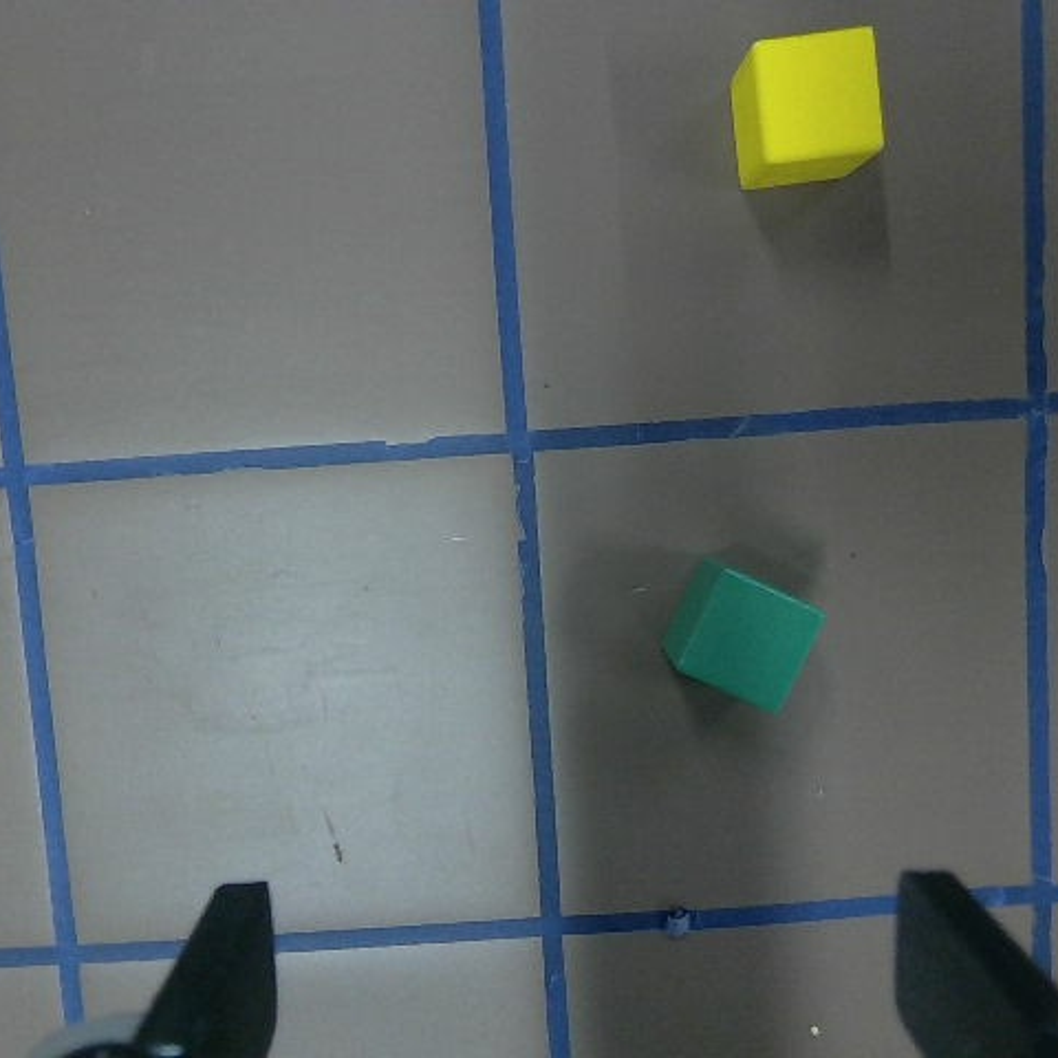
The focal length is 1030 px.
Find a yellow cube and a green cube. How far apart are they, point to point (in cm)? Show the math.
Yellow cube: pixel (805, 104), depth: about 41.3 cm
Green cube: pixel (746, 635), depth: about 43.9 cm
Offset in the image plane: about 21.7 cm
Depth offset = 43.9 - 41.3 = 2.6 cm
Distance = sqrt(offset in the image plane^2 + depth offset^2) = sqrt(21.7^2 + 2.6^2) = 21.9 cm
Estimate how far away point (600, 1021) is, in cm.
52.0
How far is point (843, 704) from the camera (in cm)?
49.3
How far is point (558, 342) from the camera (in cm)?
46.7
